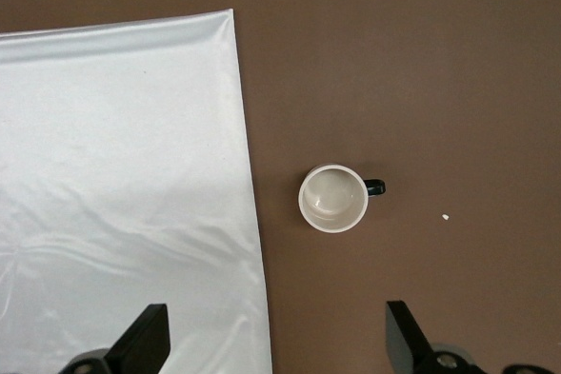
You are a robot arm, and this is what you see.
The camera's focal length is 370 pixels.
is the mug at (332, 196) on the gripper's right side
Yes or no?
yes

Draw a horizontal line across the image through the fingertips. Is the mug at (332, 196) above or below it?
The mug at (332, 196) appears above the fingertips in the image.

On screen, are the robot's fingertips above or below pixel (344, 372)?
In the frame, the robot's fingertips are above pixel (344, 372).

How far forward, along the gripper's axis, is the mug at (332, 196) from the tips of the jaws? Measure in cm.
Counting only the direction the gripper points, the mug at (332, 196) is ahead of the jaw tips by 42.6 cm.

